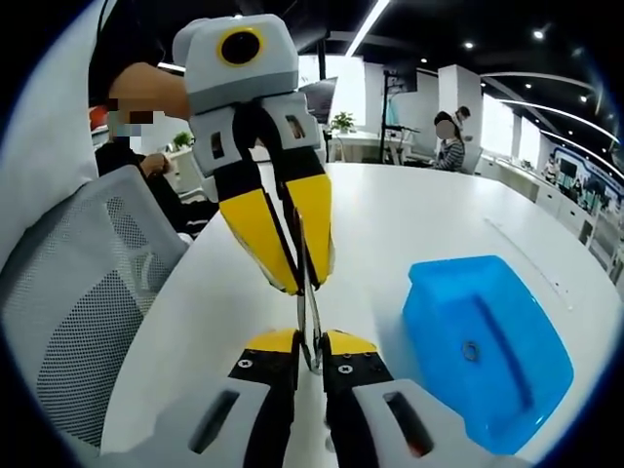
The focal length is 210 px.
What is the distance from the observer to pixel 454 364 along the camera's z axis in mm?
82

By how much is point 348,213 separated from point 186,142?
148.51 inches

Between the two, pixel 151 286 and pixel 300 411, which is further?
pixel 151 286

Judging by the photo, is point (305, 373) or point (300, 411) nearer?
point (300, 411)

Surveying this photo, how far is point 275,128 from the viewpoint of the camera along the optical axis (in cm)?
10.6

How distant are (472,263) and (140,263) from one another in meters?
0.385

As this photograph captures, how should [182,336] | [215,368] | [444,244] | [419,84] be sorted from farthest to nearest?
1. [419,84]
2. [444,244]
3. [182,336]
4. [215,368]

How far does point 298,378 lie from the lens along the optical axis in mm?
123

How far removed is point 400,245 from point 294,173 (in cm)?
22.0

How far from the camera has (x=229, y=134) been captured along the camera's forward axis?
101mm

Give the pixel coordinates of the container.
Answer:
(506, 332)

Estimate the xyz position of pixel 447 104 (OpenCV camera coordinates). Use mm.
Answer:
(2680, -2669, 2820)

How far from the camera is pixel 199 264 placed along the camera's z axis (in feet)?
0.769

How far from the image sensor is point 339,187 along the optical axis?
18.54 inches

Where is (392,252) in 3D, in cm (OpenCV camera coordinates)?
(10.3, 1.8, 25.3)

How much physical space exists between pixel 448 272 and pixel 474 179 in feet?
2.679

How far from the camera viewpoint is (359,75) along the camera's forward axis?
3220mm

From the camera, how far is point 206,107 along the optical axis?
0.103m
